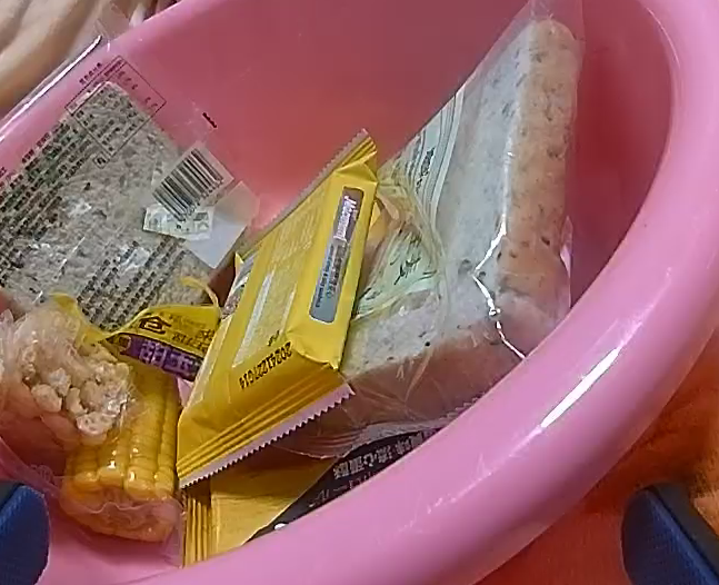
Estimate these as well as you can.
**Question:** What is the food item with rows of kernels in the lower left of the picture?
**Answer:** It is a piece of corn on the cob.

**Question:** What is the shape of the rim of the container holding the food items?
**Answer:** Rounded and curved

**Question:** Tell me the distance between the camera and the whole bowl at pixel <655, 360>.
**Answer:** Estimated at 7.4cm.

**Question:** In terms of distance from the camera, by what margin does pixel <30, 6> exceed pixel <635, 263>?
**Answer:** 25.5cm farther.

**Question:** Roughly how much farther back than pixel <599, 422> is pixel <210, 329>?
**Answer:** Just about 16.1cm.

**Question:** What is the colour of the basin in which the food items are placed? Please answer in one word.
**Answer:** Pink

